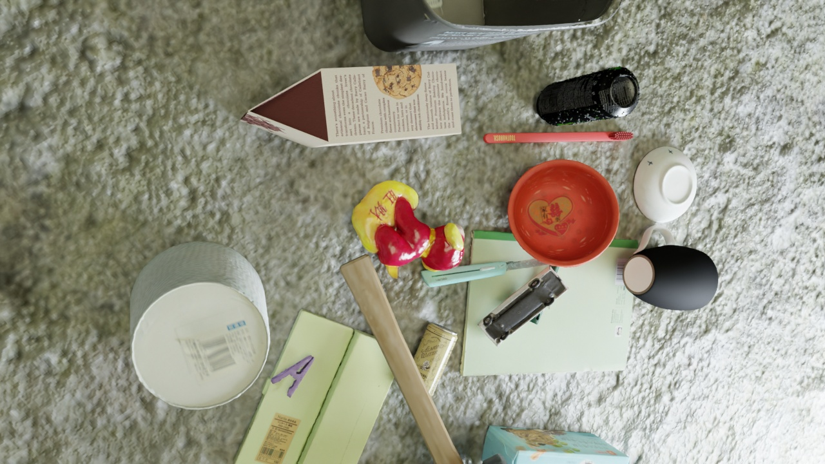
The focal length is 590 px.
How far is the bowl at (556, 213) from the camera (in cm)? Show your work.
Endpoints: (507, 213), (619, 213)
True span ≈ 13.5 cm
Span in pixels = 619 - 507 = 112 px
Depth = focal length · true span / span in pixels = 590 · 13.5 / 112 = 71.1 cm
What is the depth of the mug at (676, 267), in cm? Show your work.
Endpoints: (634, 252), (711, 300)
True span ≈ 11.9 cm
Span in pixels = √((711 - 634)² + (300 - 252)²) = 91 px
Depth = focal length · true span / span in pixels = 590 · 11.9 / 91 = 77.2 cm
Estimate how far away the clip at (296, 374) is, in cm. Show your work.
Endpoints: (313, 356), (287, 396)
True span ≈ 5.1 cm
Span in pixels = √((313 - 287)² + (396 - 356)²) = 48 px
Depth = focal length · true span / span in pixels = 590 · 5.1 / 48 = 62.7 cm
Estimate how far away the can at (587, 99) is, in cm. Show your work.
Endpoints: (534, 108), (639, 87)
True span ≈ 12.1 cm
Span in pixels = √((639 - 534)² + (108 - 87)²) = 107 px
Depth = focal length · true span / span in pixels = 590 · 12.1 / 107 = 66.7 cm
